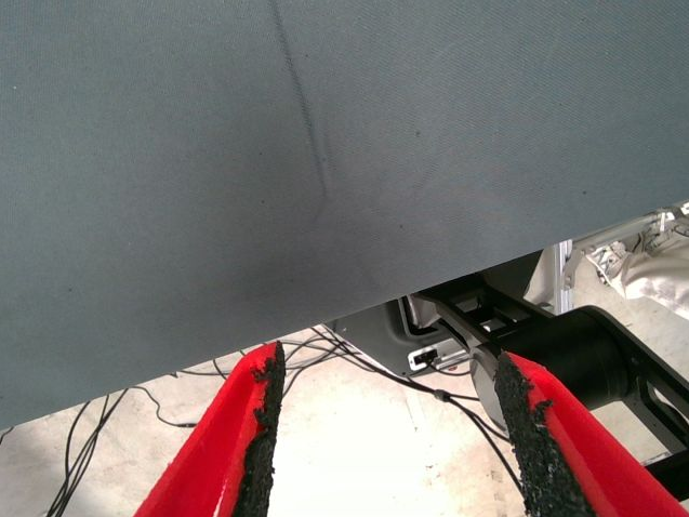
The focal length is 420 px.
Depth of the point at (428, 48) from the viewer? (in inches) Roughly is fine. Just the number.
7
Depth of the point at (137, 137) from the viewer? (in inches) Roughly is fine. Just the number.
7
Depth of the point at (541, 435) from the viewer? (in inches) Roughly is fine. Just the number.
3
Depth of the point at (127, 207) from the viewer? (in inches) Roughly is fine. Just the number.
7
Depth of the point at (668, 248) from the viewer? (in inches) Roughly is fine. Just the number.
57
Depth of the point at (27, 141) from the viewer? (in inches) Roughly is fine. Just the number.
6
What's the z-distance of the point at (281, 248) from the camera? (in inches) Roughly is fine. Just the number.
8
